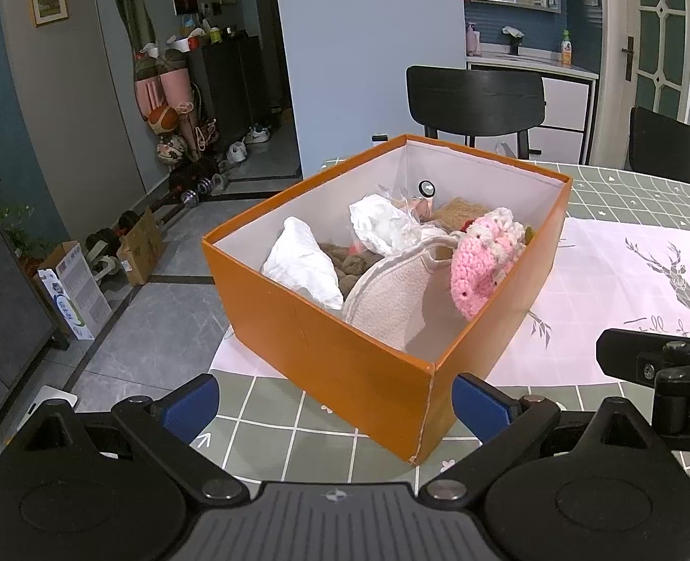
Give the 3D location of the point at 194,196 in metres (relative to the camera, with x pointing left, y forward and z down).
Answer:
(0.959, 2.270, -0.540)

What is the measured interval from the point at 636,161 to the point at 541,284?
24.74 inches

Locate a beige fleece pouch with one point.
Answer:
[390,297]

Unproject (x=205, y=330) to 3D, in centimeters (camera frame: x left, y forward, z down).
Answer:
(54.0, 140.8, 19.2)

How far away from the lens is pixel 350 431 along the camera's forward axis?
27.1cm

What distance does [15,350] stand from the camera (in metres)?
1.082

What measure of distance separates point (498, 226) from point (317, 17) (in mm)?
1809

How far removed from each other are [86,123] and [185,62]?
3.102 feet

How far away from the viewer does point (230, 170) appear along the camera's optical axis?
8.895 ft

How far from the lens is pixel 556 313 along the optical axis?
34.8 cm

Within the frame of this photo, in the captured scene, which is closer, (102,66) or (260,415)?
(260,415)

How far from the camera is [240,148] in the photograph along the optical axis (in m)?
2.826

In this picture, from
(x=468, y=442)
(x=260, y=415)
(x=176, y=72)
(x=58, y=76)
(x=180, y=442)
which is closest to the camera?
(x=180, y=442)

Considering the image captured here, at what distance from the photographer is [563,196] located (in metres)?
0.310

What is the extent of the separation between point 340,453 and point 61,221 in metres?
2.063

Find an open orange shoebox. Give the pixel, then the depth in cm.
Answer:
[334, 348], 22.6 cm

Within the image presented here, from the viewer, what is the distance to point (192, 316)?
1473 millimetres

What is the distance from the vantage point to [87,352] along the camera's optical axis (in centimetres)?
135.4

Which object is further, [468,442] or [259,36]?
[259,36]
